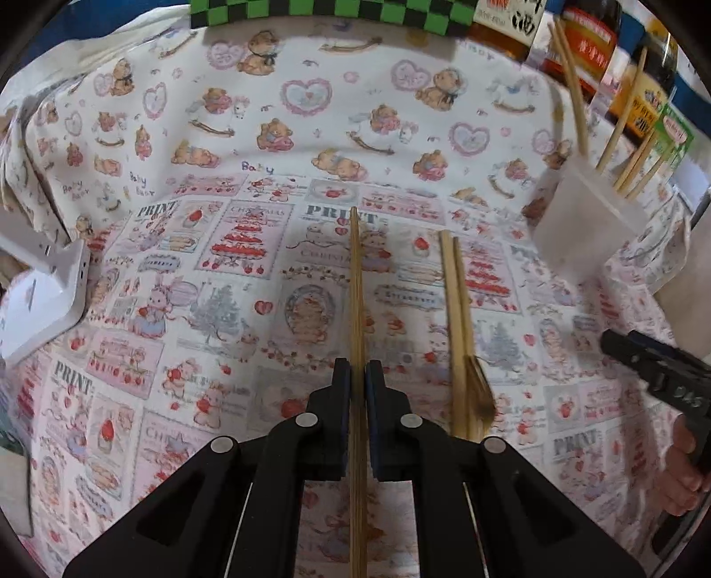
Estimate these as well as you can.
Operator: Who is nearer to the camera, the spot at (498,421) or the cup at (582,222)?
A. the cup at (582,222)
B. the spot at (498,421)
Robot: B
Operator: Is the gap between the camera and the long wooden stick at (355,289) smaller than 8cm?
A. No
B. Yes
Robot: A
Operator: For this image, is the spot at (473,194) less than 10cm away from the camera?
A. No
B. Yes
Robot: A
Operator: i need the depth for the spot at (365,494)
A. 9.8cm
B. 6.5cm
C. 4.3cm
Robot: A
Operator: Length of the straight line joining the long wooden stick at (355,289) and the cup at (582,222)?
A. 34.2cm
B. 59.4cm
C. 11.3cm
D. 19.7cm
Robot: D
